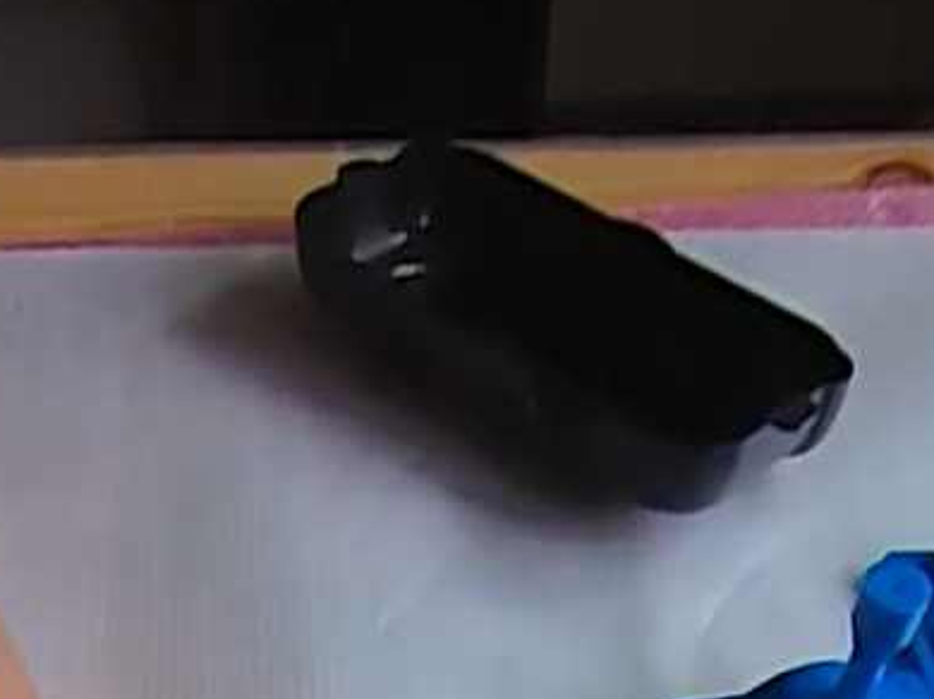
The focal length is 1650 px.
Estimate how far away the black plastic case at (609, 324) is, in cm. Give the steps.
Endpoints: (322, 188), (799, 454)
Real size ≈ 10.9 cm
Size in the image = sqrt((799 - 322)^2 + (454 - 188)^2) = 546 px
Distance from the camera = focal length * real size / size in the image = 1650 * 10.9 / 546 = 32.9 cm
